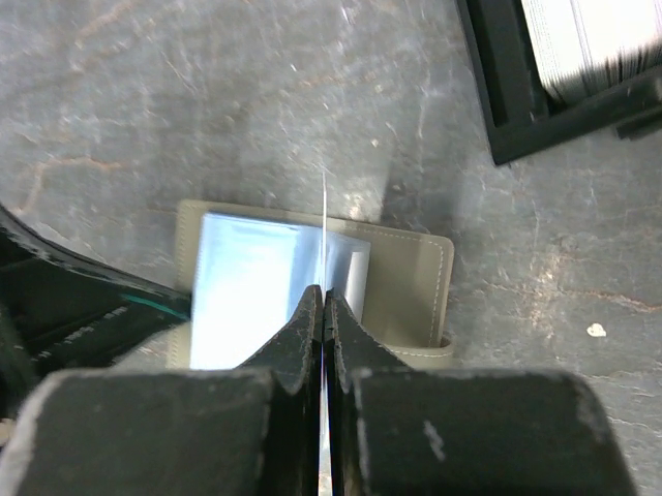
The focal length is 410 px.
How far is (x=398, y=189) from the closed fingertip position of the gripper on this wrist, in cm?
8.4

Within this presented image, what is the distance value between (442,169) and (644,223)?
8.9 centimetres

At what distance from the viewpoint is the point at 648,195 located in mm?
172

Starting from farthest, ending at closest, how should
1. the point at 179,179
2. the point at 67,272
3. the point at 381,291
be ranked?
the point at 179,179 > the point at 381,291 > the point at 67,272

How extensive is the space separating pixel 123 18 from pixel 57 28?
0.059m

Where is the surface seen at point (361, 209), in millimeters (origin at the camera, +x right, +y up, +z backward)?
(17, 21, -214)

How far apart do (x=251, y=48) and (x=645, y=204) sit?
211 mm

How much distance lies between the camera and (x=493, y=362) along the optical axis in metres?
0.197

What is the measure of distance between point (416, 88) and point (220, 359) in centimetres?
17.6

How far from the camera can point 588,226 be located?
0.180m

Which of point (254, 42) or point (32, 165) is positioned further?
point (32, 165)

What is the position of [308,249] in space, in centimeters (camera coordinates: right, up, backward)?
(-1.0, 0.0, -20.6)

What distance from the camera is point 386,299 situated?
211 millimetres

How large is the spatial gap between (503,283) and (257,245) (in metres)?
0.124

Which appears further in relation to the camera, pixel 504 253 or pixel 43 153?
pixel 43 153

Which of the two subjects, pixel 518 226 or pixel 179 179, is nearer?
pixel 518 226

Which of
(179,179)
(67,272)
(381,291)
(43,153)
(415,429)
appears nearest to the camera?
(415,429)

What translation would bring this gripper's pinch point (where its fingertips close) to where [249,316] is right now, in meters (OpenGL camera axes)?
(-0.040, -0.018, -0.067)

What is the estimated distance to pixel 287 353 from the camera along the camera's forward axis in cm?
8.8

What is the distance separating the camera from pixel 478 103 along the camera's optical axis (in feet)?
0.628

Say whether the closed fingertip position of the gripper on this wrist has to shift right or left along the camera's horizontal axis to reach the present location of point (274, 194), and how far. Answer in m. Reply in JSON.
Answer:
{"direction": "left", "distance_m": 0.029}

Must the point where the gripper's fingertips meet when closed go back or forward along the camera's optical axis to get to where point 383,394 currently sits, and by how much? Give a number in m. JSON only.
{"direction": "back", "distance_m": 0.116}

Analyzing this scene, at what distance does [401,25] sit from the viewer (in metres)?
0.200

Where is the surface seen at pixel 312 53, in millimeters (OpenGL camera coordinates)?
(-9, 106, -217)

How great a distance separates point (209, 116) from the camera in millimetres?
241

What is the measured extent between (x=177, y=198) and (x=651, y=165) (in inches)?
9.68

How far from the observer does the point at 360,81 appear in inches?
8.24
